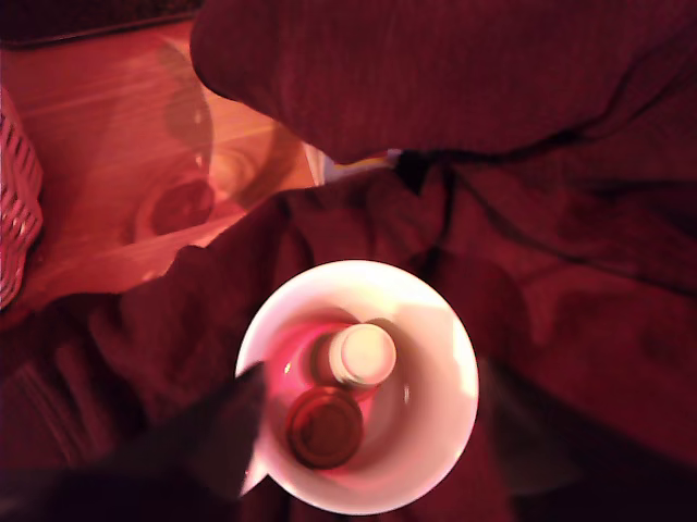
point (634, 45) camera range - 0.188 meters
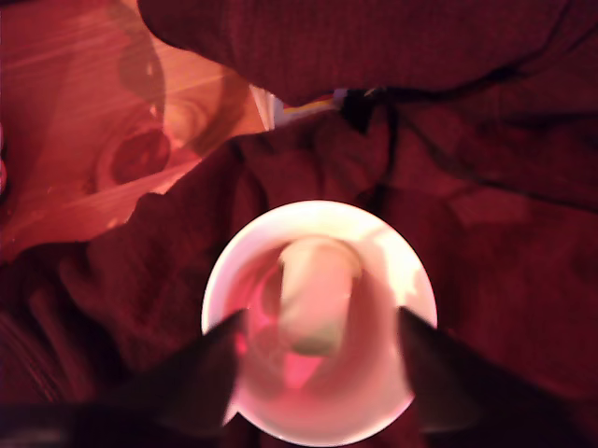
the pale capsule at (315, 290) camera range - 0.171 meters
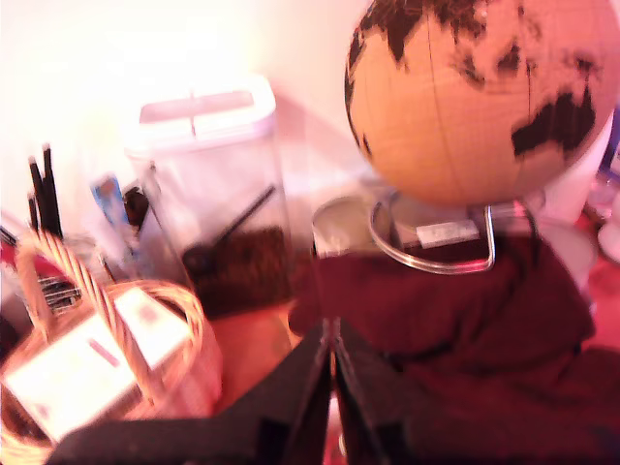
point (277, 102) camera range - 0.544 meters
